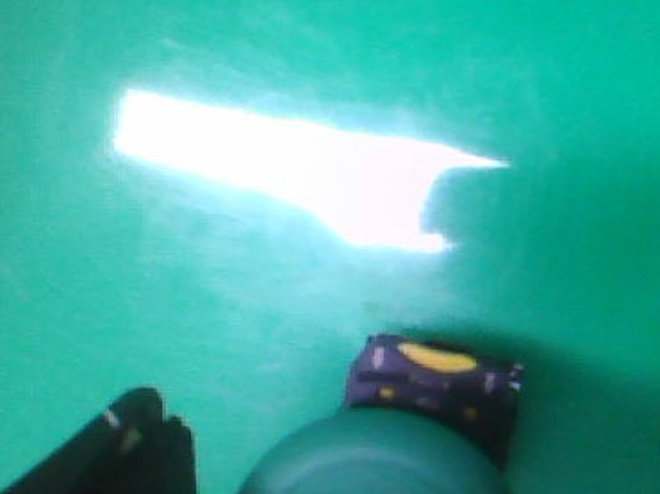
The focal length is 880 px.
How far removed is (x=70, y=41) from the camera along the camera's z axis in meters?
0.195

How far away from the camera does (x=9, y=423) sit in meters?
0.199

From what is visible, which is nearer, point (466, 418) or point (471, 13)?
point (466, 418)

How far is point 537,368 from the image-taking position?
0.177 meters

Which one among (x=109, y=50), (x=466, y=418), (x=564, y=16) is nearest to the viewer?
(x=466, y=418)

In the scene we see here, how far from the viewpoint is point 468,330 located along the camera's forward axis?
180mm

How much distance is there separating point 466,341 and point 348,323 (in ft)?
0.081

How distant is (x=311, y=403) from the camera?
18.7cm

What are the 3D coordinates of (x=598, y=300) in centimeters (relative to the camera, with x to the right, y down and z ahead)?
(5.4, 1.1, 17.4)

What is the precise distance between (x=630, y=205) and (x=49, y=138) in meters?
0.124

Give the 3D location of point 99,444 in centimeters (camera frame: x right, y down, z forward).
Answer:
(-2.5, 2.1, 9.9)

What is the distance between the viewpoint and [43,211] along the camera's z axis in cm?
19.7

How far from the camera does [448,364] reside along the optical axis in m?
0.145

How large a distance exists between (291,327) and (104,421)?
84mm

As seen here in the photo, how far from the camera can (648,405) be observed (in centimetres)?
17.3

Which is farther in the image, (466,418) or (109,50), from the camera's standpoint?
(109,50)

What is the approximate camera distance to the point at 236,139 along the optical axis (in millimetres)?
188

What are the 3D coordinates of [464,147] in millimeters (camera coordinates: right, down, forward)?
(28, -21, 178)

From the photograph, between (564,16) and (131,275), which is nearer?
(564,16)

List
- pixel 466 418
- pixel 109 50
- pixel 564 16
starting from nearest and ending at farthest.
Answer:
1. pixel 466 418
2. pixel 564 16
3. pixel 109 50

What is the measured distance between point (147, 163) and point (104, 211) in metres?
0.014

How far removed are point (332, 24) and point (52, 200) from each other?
71 millimetres

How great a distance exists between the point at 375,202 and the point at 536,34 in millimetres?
48
